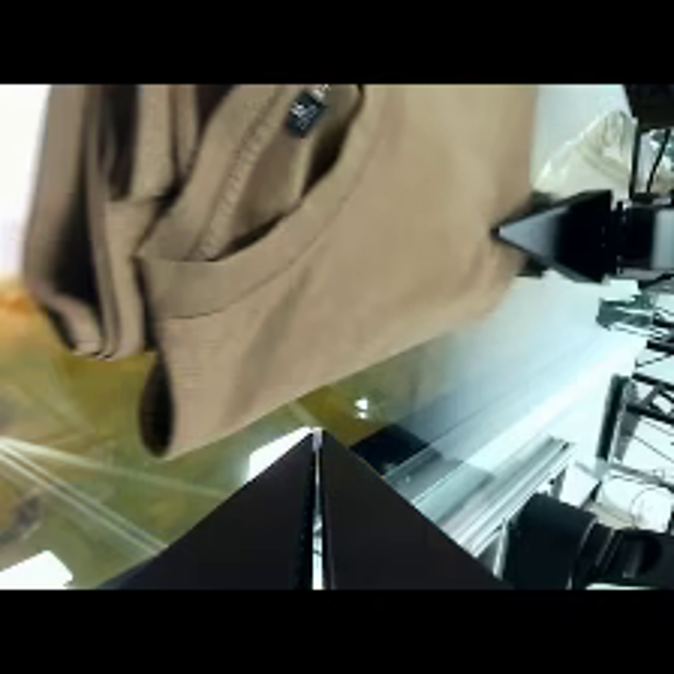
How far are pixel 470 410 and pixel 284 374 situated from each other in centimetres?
30.9

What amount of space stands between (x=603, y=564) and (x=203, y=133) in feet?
2.119

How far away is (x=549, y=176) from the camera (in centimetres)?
63.6

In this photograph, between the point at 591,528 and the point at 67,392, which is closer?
the point at 67,392

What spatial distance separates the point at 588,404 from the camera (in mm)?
1014

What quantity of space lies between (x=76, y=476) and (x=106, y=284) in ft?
0.264

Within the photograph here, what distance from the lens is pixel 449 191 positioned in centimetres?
48.0

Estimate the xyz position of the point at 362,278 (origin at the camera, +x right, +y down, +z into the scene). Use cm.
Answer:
(2.8, -4.1, 42.5)

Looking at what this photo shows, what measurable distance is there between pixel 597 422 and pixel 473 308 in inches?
24.51

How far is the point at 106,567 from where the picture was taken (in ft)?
1.059

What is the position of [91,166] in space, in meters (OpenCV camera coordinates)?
(-0.080, -0.065, 0.259)

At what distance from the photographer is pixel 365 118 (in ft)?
1.242

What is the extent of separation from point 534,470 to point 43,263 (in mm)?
715

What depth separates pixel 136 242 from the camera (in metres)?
0.285

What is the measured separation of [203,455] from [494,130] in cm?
31.3

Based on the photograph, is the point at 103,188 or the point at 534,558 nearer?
the point at 103,188

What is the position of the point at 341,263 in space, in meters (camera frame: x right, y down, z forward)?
(0.015, -0.048, 0.404)

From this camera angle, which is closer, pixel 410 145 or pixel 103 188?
pixel 103 188

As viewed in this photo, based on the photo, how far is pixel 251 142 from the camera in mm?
319

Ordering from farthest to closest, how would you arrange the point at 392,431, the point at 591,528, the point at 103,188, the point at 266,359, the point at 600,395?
the point at 600,395, the point at 591,528, the point at 392,431, the point at 266,359, the point at 103,188

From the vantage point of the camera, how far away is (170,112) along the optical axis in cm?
27.9

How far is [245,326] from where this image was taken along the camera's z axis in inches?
13.90

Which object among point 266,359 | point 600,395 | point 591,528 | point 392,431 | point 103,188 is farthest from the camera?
point 600,395
